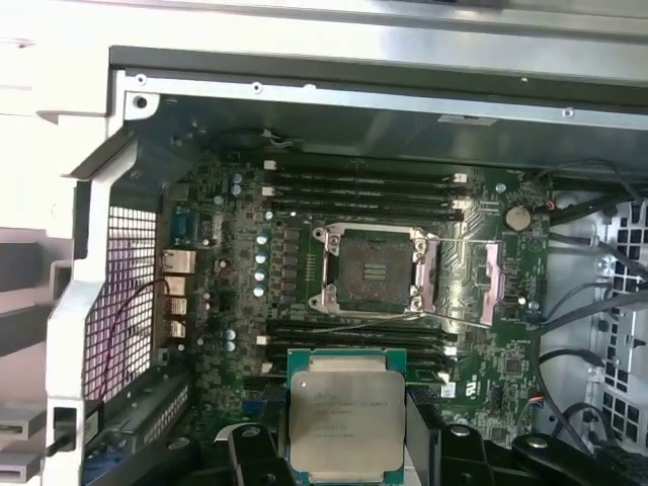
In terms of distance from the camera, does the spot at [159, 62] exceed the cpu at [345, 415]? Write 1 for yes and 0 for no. 1
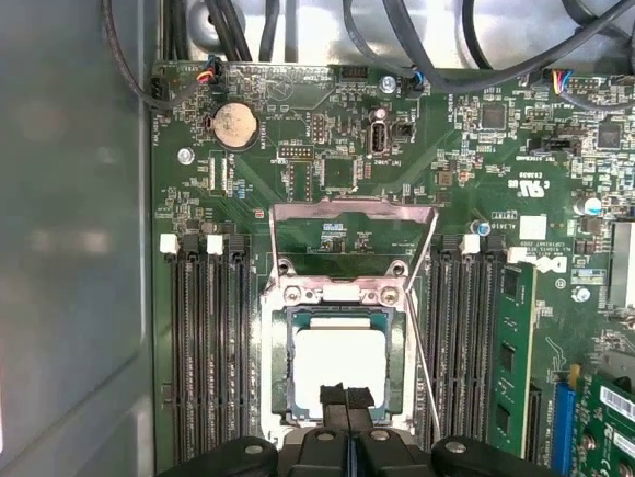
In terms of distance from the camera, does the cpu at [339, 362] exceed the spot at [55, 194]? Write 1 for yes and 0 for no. 1
